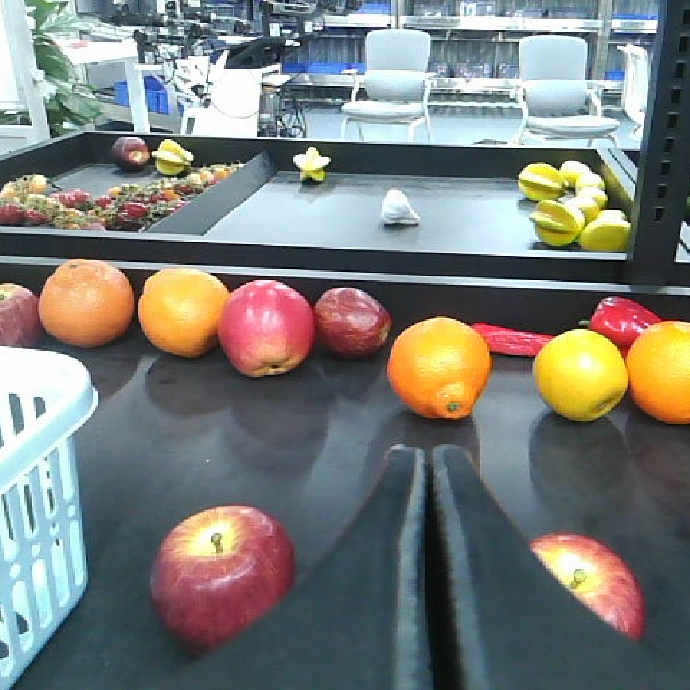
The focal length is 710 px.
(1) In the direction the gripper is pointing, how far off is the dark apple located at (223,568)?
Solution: 0.208 metres
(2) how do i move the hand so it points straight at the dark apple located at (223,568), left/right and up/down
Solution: 0.109 metres to the left, 0.189 metres down
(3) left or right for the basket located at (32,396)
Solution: left
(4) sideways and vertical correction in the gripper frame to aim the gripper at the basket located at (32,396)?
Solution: 0.234 metres to the left, 0.123 metres down
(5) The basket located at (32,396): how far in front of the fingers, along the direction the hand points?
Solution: 0.282 metres
